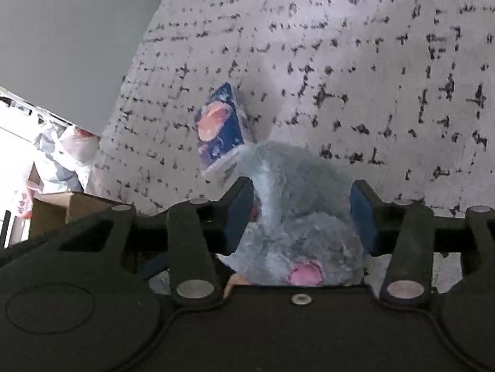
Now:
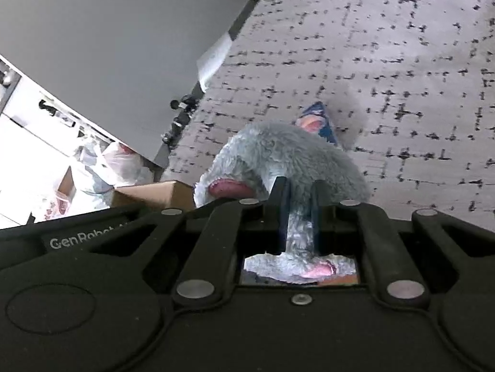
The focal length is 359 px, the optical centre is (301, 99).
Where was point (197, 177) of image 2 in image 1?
[117, 173]
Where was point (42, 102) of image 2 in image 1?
out of view
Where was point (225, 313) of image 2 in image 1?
on the gripper
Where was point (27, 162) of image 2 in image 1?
out of view
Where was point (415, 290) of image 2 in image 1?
on the gripper
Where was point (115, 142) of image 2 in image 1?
[72, 126]
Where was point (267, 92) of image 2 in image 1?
[180, 72]
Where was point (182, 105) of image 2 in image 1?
hidden
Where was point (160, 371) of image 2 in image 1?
on the gripper
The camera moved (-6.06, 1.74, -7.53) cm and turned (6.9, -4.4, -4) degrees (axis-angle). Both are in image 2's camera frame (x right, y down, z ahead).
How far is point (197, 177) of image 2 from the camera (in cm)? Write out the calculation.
Match in image 1: (117, 173)
Lens distortion: too large to triangulate
Depth by eye ≈ 47.4 cm
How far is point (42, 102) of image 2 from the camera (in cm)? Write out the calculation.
Match in image 1: out of view, so can't triangulate
Depth by eye ≈ 132.6 cm
